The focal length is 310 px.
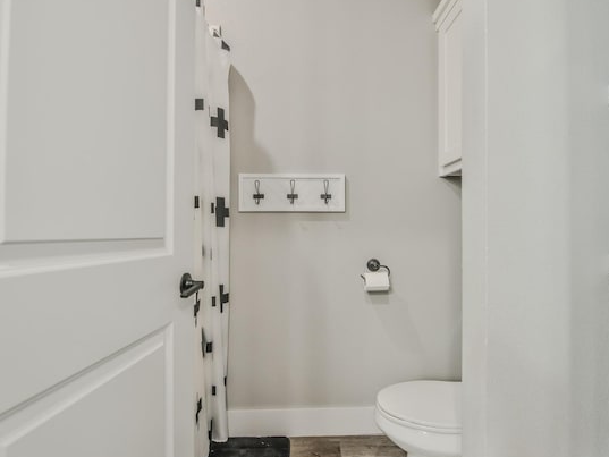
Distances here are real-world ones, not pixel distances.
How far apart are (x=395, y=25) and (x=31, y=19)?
5.53 ft

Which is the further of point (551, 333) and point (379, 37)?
point (379, 37)

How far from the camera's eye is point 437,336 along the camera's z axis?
5.50 ft

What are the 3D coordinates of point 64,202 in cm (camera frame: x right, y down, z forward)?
(-41, -4, 57)

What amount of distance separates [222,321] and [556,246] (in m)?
1.44

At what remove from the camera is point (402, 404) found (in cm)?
121

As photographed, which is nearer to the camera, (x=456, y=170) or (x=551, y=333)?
(x=551, y=333)

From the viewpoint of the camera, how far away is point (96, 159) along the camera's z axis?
634mm

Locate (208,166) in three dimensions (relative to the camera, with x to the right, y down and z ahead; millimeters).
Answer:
(-439, -289, 1486)

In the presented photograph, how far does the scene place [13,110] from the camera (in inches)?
19.3

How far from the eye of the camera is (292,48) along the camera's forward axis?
1713mm

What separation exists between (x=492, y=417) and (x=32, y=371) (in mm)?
905

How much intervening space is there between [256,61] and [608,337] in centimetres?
183

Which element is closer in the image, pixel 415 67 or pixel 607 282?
pixel 607 282

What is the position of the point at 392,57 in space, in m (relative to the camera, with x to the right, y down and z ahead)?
(0.49, -0.94, 1.69)

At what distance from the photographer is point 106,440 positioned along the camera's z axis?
2.16 feet

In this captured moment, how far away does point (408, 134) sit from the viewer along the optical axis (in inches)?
66.8

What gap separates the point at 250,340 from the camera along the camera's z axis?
172cm

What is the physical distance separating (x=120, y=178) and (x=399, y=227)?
1.36 meters

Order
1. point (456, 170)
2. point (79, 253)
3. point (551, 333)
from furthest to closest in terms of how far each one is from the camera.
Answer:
point (456, 170) → point (551, 333) → point (79, 253)

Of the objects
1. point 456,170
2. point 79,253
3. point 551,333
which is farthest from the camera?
point 456,170

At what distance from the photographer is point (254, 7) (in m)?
1.71

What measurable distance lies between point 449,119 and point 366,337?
1.22 metres
